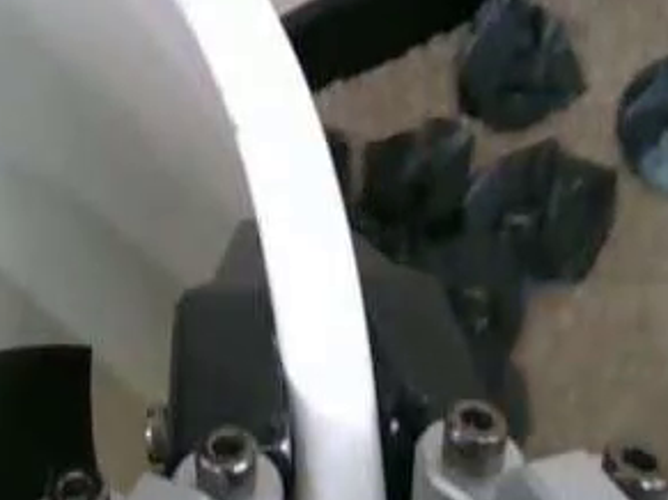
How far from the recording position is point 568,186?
415 mm

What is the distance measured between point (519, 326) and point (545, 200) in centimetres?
5.6

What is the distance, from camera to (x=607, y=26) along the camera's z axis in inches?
17.62

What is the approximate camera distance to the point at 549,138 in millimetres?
429

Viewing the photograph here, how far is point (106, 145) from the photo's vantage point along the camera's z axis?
0.183m

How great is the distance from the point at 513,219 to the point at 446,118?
0.064m

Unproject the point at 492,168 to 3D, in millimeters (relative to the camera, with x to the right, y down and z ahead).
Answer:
(83, -33, 428)

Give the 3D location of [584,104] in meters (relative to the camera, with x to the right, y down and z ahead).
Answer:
(0.132, -0.059, 0.432)

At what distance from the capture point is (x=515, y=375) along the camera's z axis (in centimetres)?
38.5

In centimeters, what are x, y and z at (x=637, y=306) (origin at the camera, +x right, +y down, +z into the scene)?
(14.2, 2.0, 38.4)

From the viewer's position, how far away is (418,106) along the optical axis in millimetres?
460

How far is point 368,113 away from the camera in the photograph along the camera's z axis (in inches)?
18.42

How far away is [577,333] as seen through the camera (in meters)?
0.386

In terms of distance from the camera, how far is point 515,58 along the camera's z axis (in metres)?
0.448
